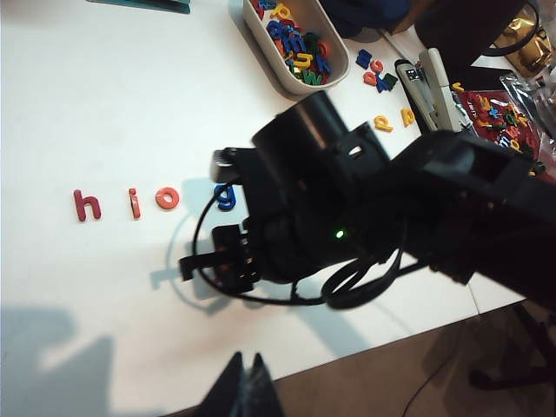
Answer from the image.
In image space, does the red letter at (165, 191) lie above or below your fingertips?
Above.
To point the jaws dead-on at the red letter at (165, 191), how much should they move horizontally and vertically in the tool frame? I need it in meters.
Left by 0.125 meters; down by 0.113 meters.
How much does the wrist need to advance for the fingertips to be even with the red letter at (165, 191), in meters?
0.323 meters.
